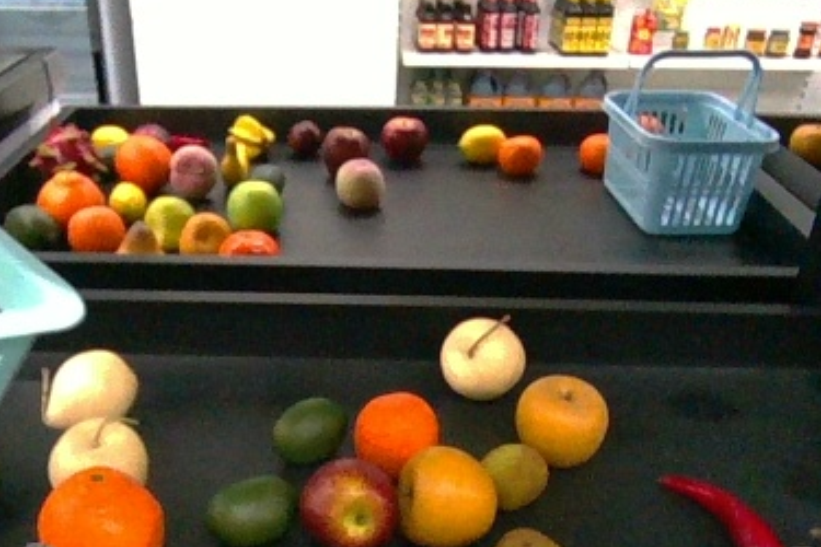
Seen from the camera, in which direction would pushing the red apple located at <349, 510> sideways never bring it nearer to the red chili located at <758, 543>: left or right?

left

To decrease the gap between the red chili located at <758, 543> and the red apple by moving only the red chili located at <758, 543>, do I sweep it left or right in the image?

left

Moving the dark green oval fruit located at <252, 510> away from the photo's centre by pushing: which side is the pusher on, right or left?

right

